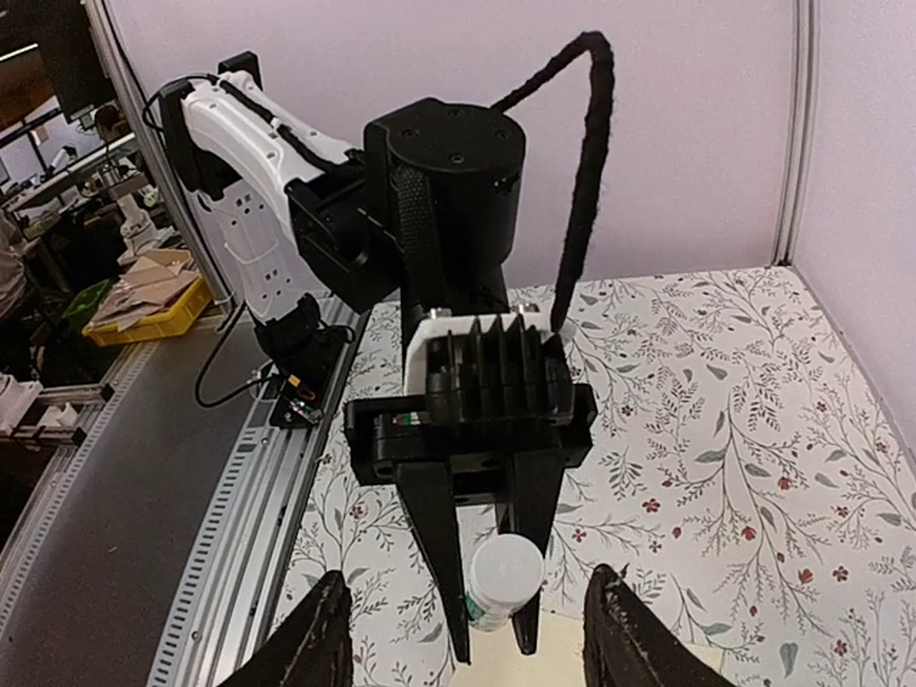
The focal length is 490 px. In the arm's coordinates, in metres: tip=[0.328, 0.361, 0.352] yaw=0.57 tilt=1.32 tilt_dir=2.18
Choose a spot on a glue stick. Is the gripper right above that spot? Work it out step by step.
Glue stick: pixel (507, 564)
Spot straight below the gripper: below the picture
Gap right in the picture ≈ 0.007 m
Gap up in the picture ≈ 0.019 m
Picture right, in the arm's axes = (cos(yaw), sin(yaw)) = (cos(0.57), sin(0.57)) = (0.842, 0.540)
Picture up, in the arm's axes = (-sin(yaw), cos(yaw)) = (-0.540, 0.842)
Move = gap right × picture right + gap up × picture up = 0.007 × (0.842, 0.540) + 0.019 × (-0.540, 0.842) = (-0.004, 0.020) m
Goal = tip + move = (0.328, 0.361) + (-0.004, 0.020) = (0.324, 0.381) m
Distance to move = √((-0.004)² + 0.020²) = 0.02040 m
Lined up (within 0.02 m)? 0.02040 ≥ 0.02, so no
